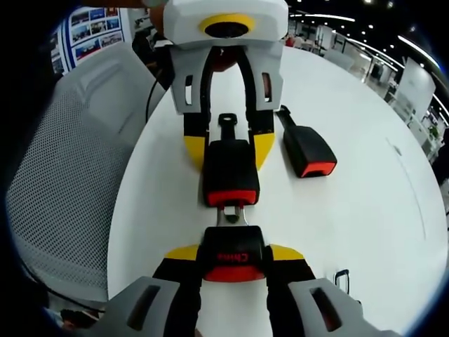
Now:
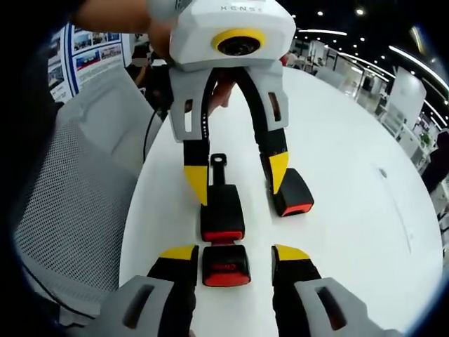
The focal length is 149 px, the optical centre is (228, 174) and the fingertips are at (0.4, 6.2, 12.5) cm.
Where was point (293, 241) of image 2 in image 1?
[312, 207]
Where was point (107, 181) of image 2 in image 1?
[105, 152]
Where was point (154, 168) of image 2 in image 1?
[155, 135]
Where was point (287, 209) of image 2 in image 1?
[307, 167]
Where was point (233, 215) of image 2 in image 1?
[245, 175]
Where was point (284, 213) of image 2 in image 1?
[304, 173]
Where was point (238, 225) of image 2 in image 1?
[250, 184]
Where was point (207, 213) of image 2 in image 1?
[212, 172]
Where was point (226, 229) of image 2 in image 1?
[236, 188]
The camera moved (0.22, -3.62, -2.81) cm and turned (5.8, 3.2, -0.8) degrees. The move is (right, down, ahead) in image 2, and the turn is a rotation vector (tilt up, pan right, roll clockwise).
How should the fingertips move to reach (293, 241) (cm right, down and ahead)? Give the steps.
Same point in image 1: (312, 207)
Lens distortion: too large to triangulate
Estimated depth ≈ 17.2 cm
Right of the camera ≈ 8.7 cm
Down from the camera ≈ 9.0 cm
From the fingertips = (right, down, depth) − fingertips = (8.7, 9.0, 17.2) − (0.4, 6.2, 12.5) = (8.3, 2.8, 4.7) cm
Between the fingers? no
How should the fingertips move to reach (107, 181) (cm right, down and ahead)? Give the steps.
Same point in image 1: (105, 152)
Lens distortion: too large to triangulate
Estimated depth ≈ 20.8 cm
Right of the camera ≈ -22.4 cm
Down from the camera ≈ 1.4 cm
From the fingertips = (right, down, depth) − fingertips = (-22.4, 1.4, 20.8) − (0.4, 6.2, 12.5) = (-22.8, -4.8, 8.3) cm
Between the fingers? no
